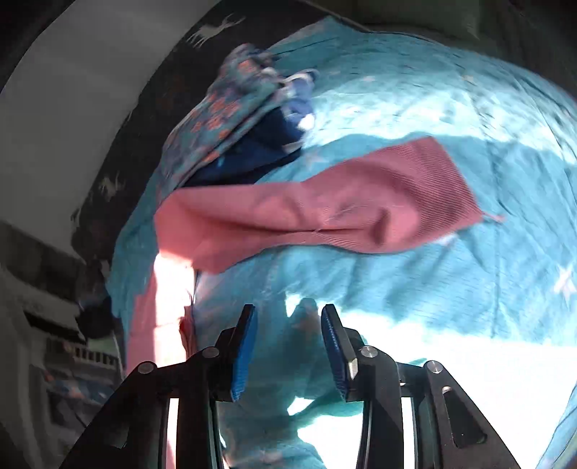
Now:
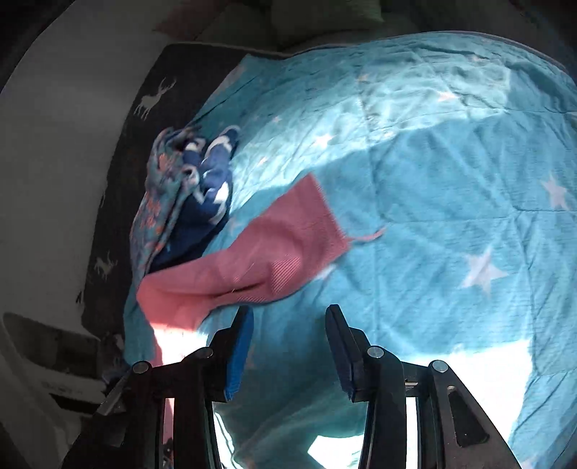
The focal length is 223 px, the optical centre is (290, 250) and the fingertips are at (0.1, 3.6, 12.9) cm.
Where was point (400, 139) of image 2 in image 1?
[515, 147]
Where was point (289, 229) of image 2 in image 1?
[406, 181]
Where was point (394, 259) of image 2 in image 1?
[511, 246]
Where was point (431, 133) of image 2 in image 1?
[538, 155]
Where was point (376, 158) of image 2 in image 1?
[494, 152]
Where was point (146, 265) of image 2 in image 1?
[184, 176]
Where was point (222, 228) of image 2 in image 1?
[292, 161]
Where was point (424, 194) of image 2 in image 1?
[534, 202]
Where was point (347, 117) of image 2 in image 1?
[458, 104]
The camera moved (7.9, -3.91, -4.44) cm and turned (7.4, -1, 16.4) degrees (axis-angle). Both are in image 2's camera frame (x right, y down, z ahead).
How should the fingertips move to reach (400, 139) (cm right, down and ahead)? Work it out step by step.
Match in image 1: (515, 147)
Lens distortion: too large to triangulate
Estimated depth ≈ 16.5 cm
Right of the camera ≈ 9.9 cm
Down from the camera ≈ -10.0 cm
From the fingertips = (right, down, depth) - fingertips = (9.9, -10.0, 16.5) - (0.1, 3.6, 12.9) = (9.8, -13.6, 3.6) cm
Is that point where the fingertips would close? no
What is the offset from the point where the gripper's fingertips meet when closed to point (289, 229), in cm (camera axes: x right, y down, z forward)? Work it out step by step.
Match in image 1: (406, 181)
Lens distortion: too large to triangulate
Estimated depth ≈ 19.0 cm
Right of the camera = (x - centre x) * depth / focal length = (289 - 290) * 19.0 / 223 = -0.1 cm
Down from the camera = (y - centre y) * depth / focal length = (229 - 250) * 19.0 / 223 = -1.8 cm
From the fingertips = (right, down, depth) - fingertips = (-0.1, -1.8, 19.0) - (0.1, 3.6, 12.9) = (-0.2, -5.4, 6.1) cm
Is that point where the fingertips would close? no
